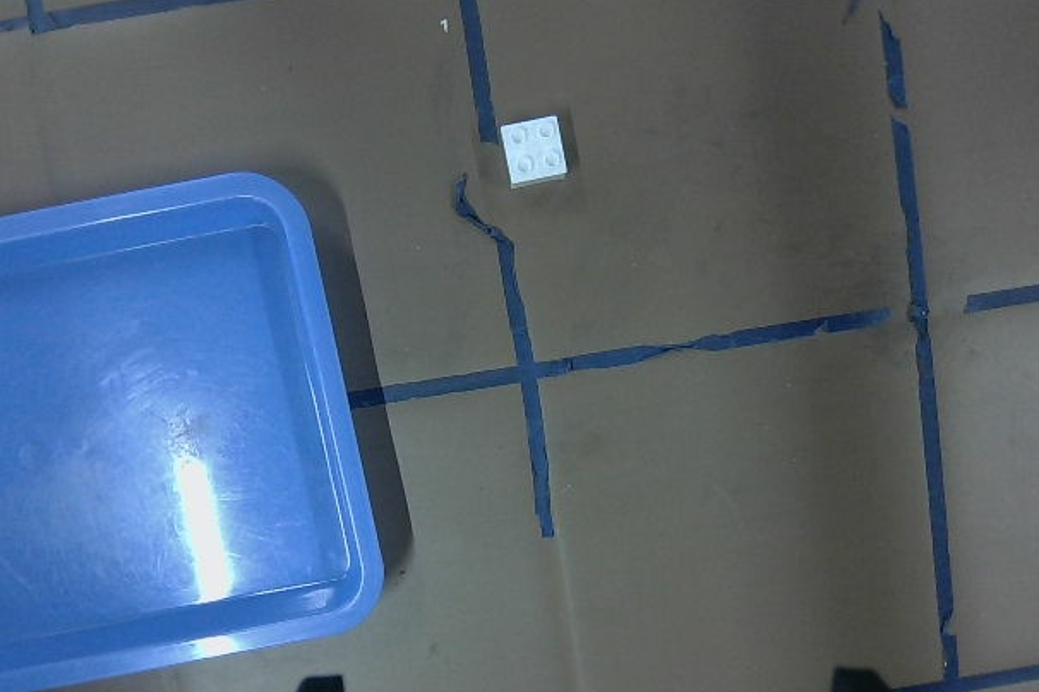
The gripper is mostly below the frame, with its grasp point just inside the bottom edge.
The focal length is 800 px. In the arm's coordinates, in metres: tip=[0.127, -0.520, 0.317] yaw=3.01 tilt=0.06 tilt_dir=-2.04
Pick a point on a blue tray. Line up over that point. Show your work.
Blue tray: at (172, 513)
Where the gripper would land: (536, 471)
Offset right in the image ≈ -0.217 m
Offset up in the image ≈ -0.020 m
Image right, in the arm's axes = (cos(yaw), sin(yaw)) = (cos(3.01), sin(3.01)) = (-0.991, 0.131)
Image up, in the arm's axes = (-sin(yaw), cos(yaw)) = (-0.131, -0.991)
Move = offset right · image right + offset up · image up = -0.217 · (-0.991, 0.131) + (-0.020) · (-0.131, -0.991) = (0.218, -0.009) m
New position = tip + move = (0.127, -0.520) + (0.218, -0.009) = (0.345, -0.529) m
Length of the move = √(0.218² + (-0.009)²) = 0.218 m
Lined up to begin with (within 0.02 m)? 0.218 ≥ 0.02, so no
